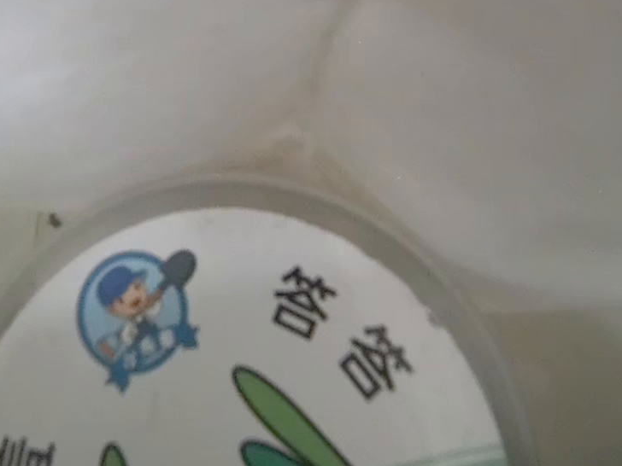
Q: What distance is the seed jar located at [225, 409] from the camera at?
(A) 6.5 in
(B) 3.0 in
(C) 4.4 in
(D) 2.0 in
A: (B)
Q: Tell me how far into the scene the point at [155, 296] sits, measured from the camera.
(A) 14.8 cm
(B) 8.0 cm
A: (B)
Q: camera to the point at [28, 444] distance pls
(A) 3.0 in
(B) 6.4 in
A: (A)
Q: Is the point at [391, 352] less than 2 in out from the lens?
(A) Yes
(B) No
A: (B)
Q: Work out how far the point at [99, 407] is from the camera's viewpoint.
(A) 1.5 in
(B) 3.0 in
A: (B)
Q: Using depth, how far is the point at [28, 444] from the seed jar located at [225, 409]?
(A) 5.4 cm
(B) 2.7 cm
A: (B)
